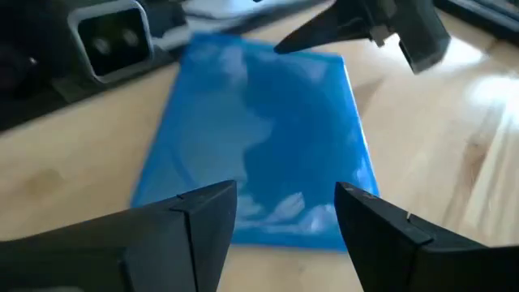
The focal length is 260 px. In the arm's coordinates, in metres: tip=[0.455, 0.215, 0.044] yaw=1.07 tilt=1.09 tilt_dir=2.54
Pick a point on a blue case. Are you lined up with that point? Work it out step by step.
Blue case: pixel (259, 166)
Spot straight below the gripper: (268, 233)
Error right in the picture ≈ -0.006 m
Error up in the picture ≈ 0.041 m
Picture right, in the arm's axes = (cos(yaw), sin(yaw)) = (cos(1.07), sin(1.07)) = (0.480, 0.877)
Picture up, in the arm's axes = (-sin(yaw), cos(yaw)) = (-0.877, 0.480)
Move = error right × picture right + error up × picture up = -0.006 × (0.480, 0.877) + 0.041 × (-0.877, 0.480) = (-0.039, 0.014) m
New position = tip + move = (0.455, 0.215) + (-0.039, 0.014) = (0.416, 0.229) m
Distance to move = √((-0.039)² + 0.014²) = 0.041 m
Lined up (within 0.02 m)? 0.041 ≥ 0.02, so no
